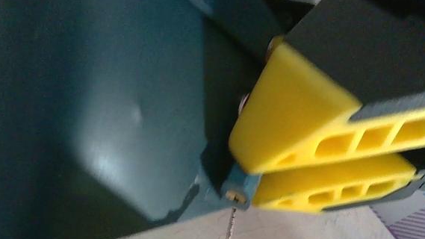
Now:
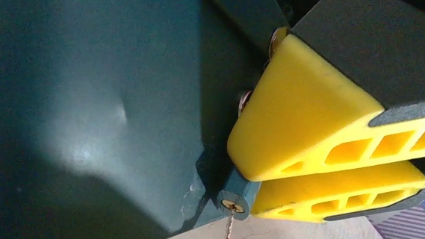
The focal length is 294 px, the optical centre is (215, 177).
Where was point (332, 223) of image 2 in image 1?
[342, 221]
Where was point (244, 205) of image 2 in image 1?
moved
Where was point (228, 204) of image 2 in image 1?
moved
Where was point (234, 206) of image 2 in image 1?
moved
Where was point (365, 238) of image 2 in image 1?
[376, 237]
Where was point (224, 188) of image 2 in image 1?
moved
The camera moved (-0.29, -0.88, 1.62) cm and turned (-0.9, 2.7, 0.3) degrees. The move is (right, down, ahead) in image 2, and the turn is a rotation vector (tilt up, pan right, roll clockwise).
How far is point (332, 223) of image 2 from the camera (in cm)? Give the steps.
Match in image 1: (342, 221)
Lens distortion: small
Without the rotation = (342, 221) rotated by (0.9, -2.7, -0.3) degrees = (326, 215)
Parallax in y = 215 - 223 = -8 px, too small to triangulate
Estimated depth: about 41.3 cm
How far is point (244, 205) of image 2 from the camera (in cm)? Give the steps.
Match in image 1: it moved, so can't triangulate
Estimated depth: about 9.0 cm
